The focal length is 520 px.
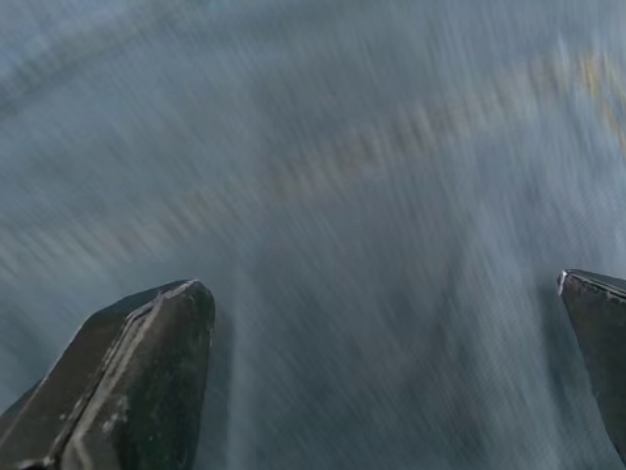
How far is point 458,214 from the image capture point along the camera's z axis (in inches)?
4.25

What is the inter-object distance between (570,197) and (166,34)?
10.1 centimetres

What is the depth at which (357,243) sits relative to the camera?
0.358 feet

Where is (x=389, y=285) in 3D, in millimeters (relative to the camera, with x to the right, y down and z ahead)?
(15, 10, 105)

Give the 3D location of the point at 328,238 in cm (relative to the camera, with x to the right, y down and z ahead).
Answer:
(0.3, 0.1, 11.0)

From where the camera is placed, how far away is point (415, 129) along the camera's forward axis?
0.377 feet

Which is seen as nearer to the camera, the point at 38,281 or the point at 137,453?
the point at 137,453

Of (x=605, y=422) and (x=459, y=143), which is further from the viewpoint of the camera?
(x=459, y=143)

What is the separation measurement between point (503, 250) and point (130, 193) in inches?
3.23

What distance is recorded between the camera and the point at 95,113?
0.411 ft

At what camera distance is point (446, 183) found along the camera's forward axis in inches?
4.34

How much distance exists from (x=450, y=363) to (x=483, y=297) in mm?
15

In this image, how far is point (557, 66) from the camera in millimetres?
114

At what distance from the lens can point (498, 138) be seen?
0.112 meters

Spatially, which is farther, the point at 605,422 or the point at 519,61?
the point at 519,61

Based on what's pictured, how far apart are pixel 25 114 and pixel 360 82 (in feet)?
0.260

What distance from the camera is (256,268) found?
0.362ft

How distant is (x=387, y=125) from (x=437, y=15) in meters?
0.031

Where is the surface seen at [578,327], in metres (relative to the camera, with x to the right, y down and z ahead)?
(0.048, 0.017, 0.090)

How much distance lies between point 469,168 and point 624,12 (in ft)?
0.171

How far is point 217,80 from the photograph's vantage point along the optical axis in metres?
0.124
